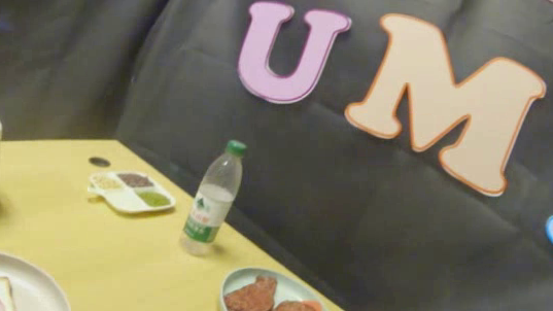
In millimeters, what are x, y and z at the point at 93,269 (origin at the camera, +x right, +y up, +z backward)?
(-256, -178, -397)

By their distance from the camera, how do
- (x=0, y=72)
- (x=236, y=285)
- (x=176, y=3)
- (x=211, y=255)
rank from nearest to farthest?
(x=236, y=285), (x=211, y=255), (x=0, y=72), (x=176, y=3)

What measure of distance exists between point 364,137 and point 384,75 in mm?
154

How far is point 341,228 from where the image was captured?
0.695 metres

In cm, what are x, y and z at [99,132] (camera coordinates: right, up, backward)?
(-56.4, 10.7, -99.2)

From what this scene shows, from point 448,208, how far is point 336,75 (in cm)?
37.9

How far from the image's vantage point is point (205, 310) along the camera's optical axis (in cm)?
42.7

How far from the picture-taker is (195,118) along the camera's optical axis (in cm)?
89.0

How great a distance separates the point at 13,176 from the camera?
508mm

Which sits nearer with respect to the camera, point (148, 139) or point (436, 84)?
point (436, 84)

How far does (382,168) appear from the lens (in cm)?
65.6

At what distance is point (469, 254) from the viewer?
55.4cm

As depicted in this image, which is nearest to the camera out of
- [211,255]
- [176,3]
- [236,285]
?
[236,285]

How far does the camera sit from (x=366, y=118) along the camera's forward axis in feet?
2.204

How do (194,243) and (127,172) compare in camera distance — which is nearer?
(194,243)

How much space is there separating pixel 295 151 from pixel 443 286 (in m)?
0.455

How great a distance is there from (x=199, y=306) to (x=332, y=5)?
2.457 ft

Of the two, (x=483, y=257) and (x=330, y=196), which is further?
(x=330, y=196)

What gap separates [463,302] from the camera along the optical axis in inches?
21.44

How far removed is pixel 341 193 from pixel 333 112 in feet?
0.632

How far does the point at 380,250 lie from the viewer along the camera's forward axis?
64.9cm

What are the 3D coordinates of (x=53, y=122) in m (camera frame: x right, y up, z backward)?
(-0.664, 0.150, -0.868)

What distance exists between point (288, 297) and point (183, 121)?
1.992ft
